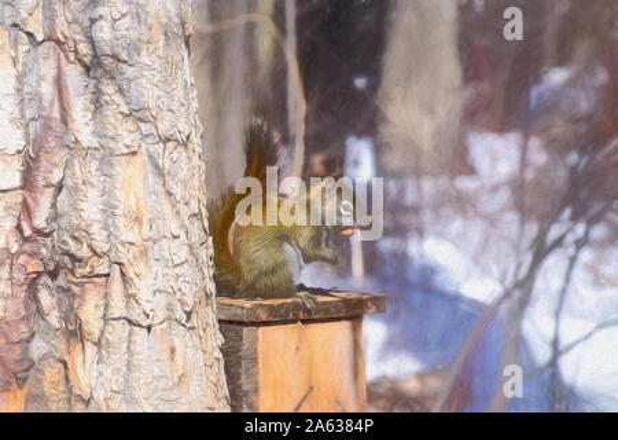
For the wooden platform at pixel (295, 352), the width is 14 centimetres.
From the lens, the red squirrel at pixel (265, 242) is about 125 centimetres away.
